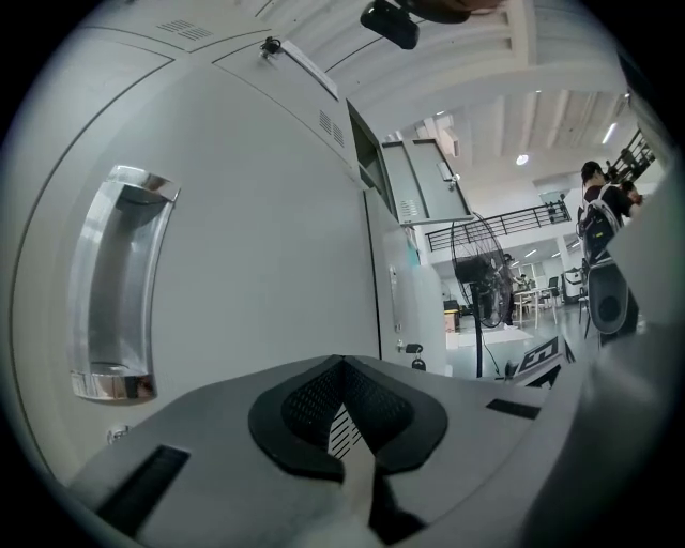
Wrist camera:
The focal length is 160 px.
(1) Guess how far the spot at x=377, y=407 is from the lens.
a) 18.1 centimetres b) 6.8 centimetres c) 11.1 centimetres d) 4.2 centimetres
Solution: b)
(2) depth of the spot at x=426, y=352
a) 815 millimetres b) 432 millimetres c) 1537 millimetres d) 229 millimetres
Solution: b)
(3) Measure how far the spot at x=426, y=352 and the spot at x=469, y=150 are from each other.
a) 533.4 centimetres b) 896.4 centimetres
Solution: a)
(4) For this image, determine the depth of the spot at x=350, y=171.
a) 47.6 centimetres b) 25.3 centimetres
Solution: b)
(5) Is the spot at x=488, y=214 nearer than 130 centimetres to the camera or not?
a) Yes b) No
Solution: b)
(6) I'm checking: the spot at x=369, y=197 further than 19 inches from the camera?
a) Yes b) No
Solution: b)
